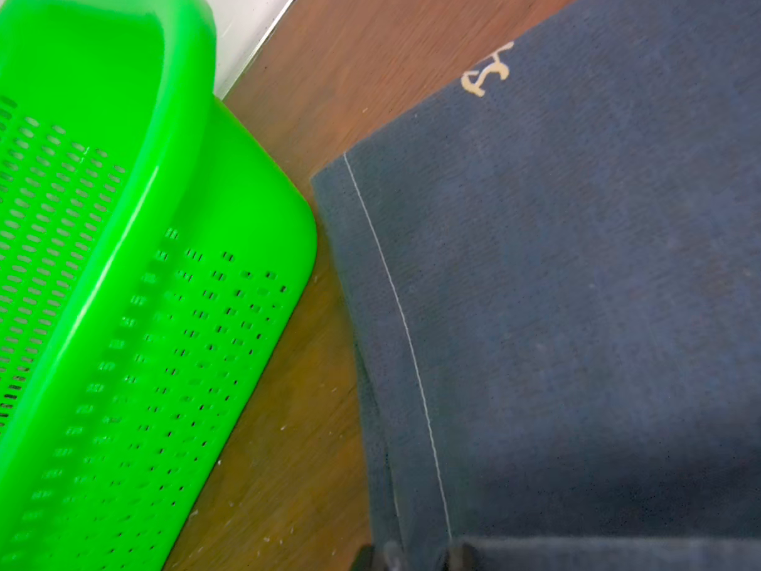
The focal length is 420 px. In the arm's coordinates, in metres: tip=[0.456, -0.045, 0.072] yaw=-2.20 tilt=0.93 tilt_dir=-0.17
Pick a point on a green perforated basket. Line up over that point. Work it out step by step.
Green perforated basket: at (35, 296)
Going straight down, the gripper lands at: (459, 510)
Gap right in the image ≈ -0.288 m
Gap up in the image ≈ 0.103 m
Image right, in the arm's axes = (cos(yaw), sin(yaw)) = (cos(-2.20), sin(-2.20)) = (-0.589, -0.808)
Image up, in the arm's axes = (-sin(yaw), cos(yaw)) = (0.808, -0.589)
Move = gap right × image right + gap up × image up = -0.288 × (-0.589, -0.808) + 0.103 × (0.808, -0.589) = (0.253, 0.172) m
New position = tip + move = (0.456, -0.045) + (0.253, 0.172) = (0.709, 0.127) m
Distance to move = √(0.253² + 0.172²) = 0.306 m
Lined up before moving (within 0.02 m)? 0.306 ≥ 0.02, so no
